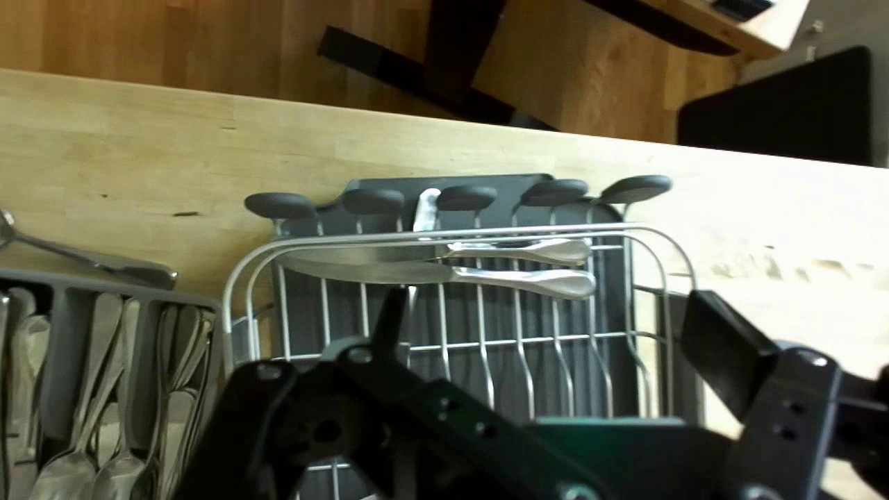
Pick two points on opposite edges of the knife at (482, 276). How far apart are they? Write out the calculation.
Real span ≈ 24.3 cm
Edge pixels: (286, 261), (594, 286)
Span in pixels = sqrt((594 - 286)^2 + (286 - 261)^2) = 309 px
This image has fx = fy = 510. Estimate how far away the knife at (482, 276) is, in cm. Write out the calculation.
Depth = focal length * real span / span in pixels = 510 * 24.3 / 309 = 40.1 cm
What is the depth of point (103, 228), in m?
0.431
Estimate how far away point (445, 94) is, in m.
1.199
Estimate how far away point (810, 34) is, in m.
1.161
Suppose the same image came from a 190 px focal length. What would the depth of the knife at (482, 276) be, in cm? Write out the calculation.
Depth = focal length * real span / span in pixels = 190 * 24.3 / 309 = 14.9 cm
